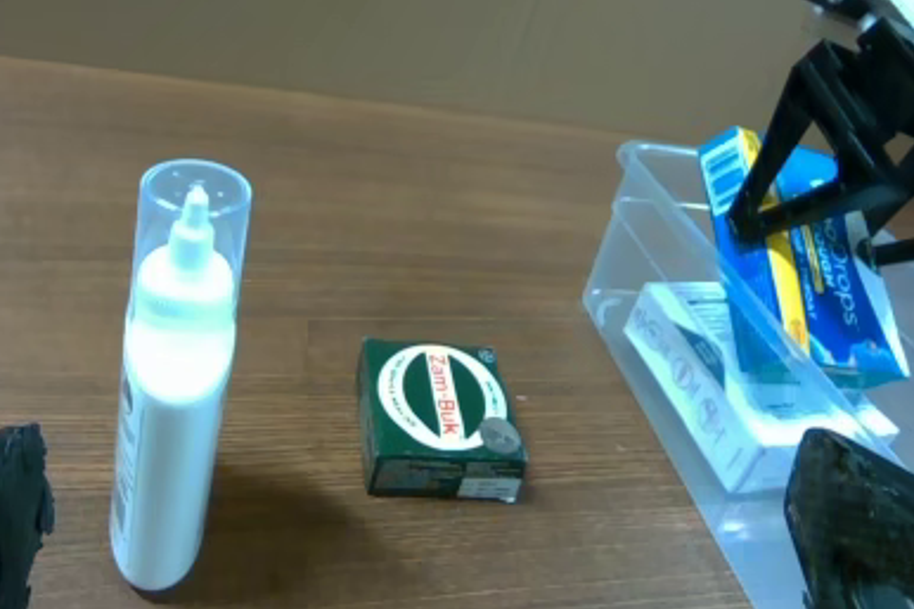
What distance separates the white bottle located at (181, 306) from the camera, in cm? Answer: ~20.3 centimeters
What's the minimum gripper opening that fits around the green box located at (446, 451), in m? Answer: ~0.063 meters
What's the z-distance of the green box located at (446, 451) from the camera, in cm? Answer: ~29.9 centimeters
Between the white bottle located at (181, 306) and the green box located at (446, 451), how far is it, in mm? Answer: ~140 millimeters
